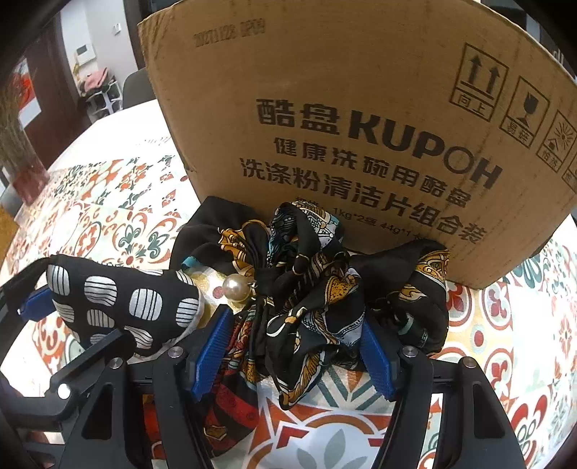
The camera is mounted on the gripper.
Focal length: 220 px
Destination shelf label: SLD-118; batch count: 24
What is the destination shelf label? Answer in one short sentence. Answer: The destination shelf label is SLD-118.
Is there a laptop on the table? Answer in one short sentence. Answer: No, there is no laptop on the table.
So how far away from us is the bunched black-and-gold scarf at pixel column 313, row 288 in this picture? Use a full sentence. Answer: The camera depth at the bunched black-and-gold scarf at pixel column 313, row 288 is 9.4 centimeters.
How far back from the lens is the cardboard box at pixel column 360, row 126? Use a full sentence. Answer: Seen from the camera, the cardboard box at pixel column 360, row 126 lies at a depth of 7.0 centimeters.
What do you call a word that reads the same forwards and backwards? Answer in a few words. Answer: A palindrome
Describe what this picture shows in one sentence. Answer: A black gripper with blue parts reaches toward bunched dark patterned fabric on a colorful tablecloth, with a large brown cardboard box behind it.
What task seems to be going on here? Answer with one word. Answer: Grasping
